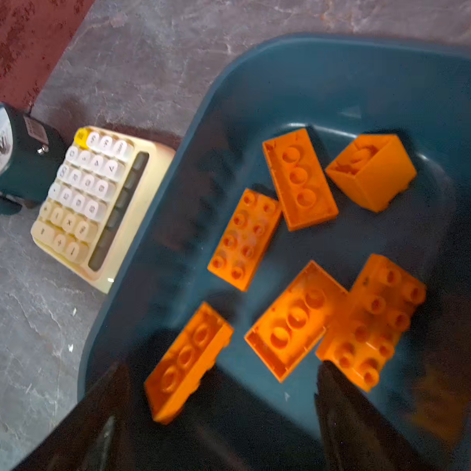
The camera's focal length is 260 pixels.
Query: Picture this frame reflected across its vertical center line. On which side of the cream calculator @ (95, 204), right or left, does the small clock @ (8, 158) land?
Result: right
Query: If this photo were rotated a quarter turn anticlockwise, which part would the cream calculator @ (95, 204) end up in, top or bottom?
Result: bottom
